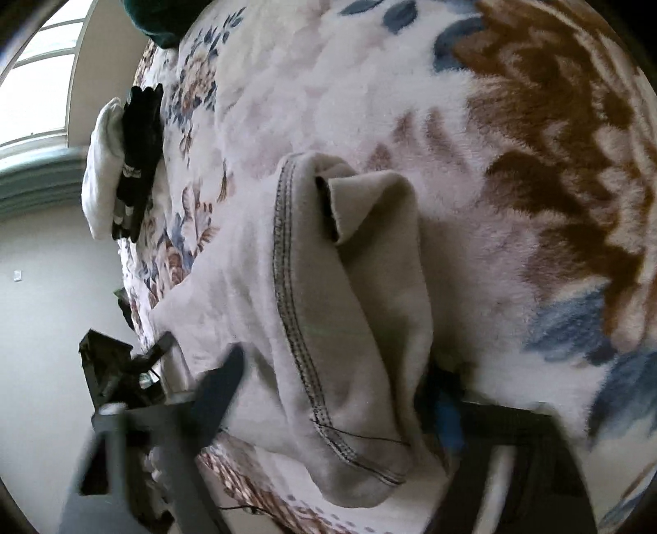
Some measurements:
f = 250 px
Depth-wise, the spot at pixel [454, 433] or the spot at pixel [139, 211]: which comes first?
Answer: the spot at pixel [454, 433]
What is the depth value of the spot at pixel [307, 177]?
Answer: approx. 0.068 metres
distance camera the spot at pixel [359, 327]
Answer: approx. 0.075 metres
How far away from the viewer does the spot at pixel [250, 86] sit?
Answer: approx. 0.138 metres
Report the depth value at the spot at pixel [315, 452].
Answer: approx. 0.079 metres
Estimate the distance from the camera to the spot at pixel [482, 98].
Answer: approx. 0.054 metres
I'm wondering how far the spot at pixel [139, 211] is from the spot at pixel [454, 433].
Answer: approx. 0.535 metres
